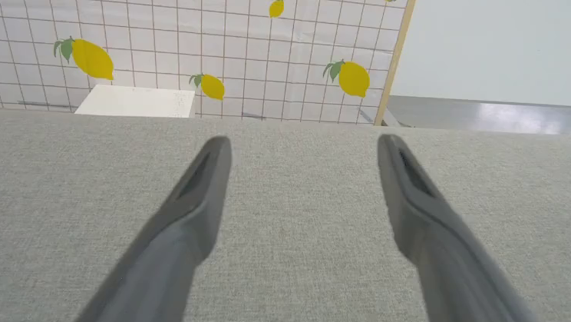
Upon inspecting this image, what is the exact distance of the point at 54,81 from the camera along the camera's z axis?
828 millimetres

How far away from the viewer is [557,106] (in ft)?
4.010

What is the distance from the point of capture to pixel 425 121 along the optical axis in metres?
1.201

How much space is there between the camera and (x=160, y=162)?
0.313 m

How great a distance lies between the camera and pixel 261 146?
34.6 cm

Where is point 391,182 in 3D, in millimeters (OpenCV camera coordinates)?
(30, 6, 109)

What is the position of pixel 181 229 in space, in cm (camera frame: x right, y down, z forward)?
(-2.3, 1.5, 8.5)

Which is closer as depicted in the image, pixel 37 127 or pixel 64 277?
pixel 64 277

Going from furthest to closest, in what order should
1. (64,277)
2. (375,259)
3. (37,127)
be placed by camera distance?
(37,127) > (375,259) > (64,277)

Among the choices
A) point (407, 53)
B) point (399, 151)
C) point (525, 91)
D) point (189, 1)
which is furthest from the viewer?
point (525, 91)

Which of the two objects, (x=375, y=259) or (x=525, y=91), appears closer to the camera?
(x=375, y=259)

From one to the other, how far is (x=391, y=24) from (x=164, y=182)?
70.4 centimetres

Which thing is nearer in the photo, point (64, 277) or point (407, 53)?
point (64, 277)

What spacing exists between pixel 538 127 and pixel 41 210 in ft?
4.704

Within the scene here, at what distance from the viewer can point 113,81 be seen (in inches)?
33.13

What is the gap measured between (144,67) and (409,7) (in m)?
0.602

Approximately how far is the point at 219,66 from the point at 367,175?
60.7 centimetres

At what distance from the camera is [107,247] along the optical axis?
0.778 feet

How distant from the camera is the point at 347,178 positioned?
319 millimetres

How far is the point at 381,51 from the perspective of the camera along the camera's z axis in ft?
2.815

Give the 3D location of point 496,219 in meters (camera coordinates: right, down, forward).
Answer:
(0.164, 0.045, 0.297)

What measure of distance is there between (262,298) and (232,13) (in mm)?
686

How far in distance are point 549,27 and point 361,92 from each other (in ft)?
2.068
